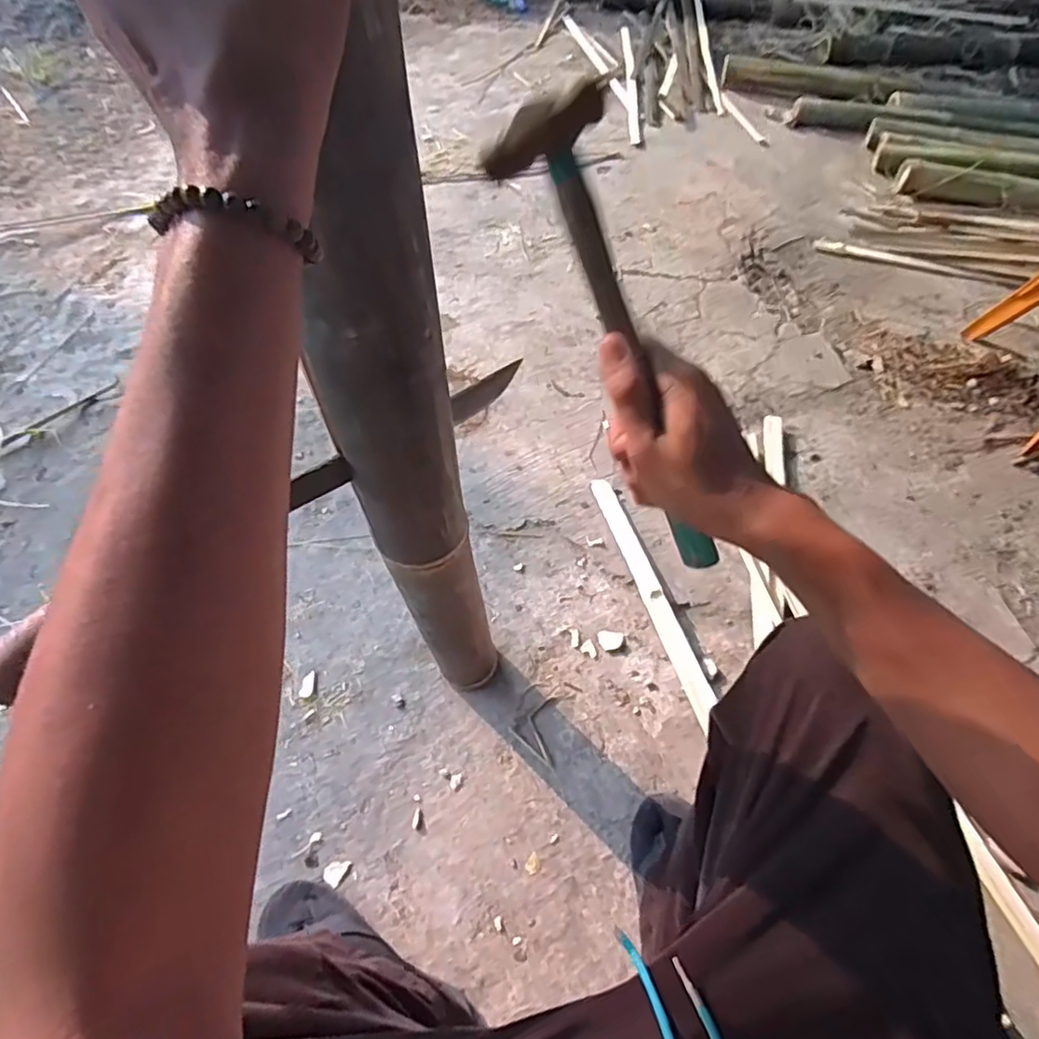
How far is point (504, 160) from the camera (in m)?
0.333
